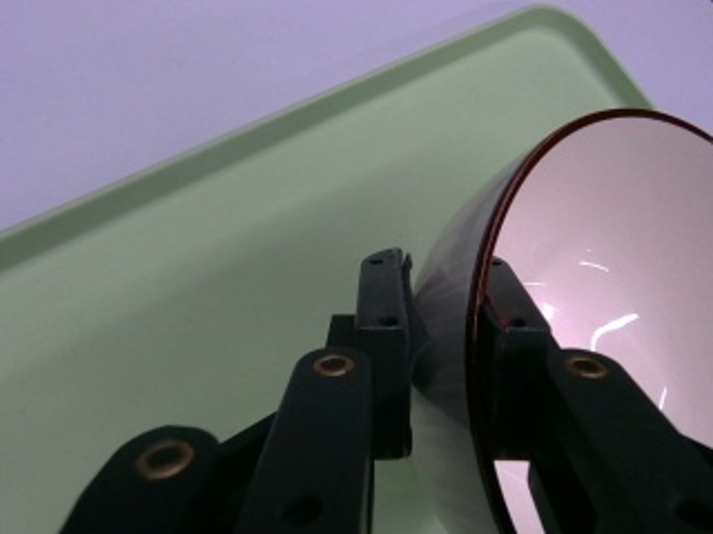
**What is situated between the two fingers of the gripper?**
The rim of a bowl is situated between the two gripper fingers.

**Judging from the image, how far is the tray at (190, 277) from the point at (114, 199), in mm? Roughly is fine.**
My estimate is 37 mm.

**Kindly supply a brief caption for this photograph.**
Gripper grasping a bowl's rim

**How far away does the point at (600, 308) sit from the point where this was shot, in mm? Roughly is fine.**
That's 165 mm.

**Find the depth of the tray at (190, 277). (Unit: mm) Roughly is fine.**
Approximately 178 mm.

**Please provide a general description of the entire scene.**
A black robotic gripper is closed around the rim of a shiny, light-coloured bowl with a dark brown edge. The bowl is positioned over a pale green tray with a raised border. The tray rests on a plain, lavender-toned surface.

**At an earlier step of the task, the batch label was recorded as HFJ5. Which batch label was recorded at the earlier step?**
The batch label recorded at the earlier step was HFJ5.

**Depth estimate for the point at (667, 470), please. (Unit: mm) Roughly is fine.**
Around 50 mm.

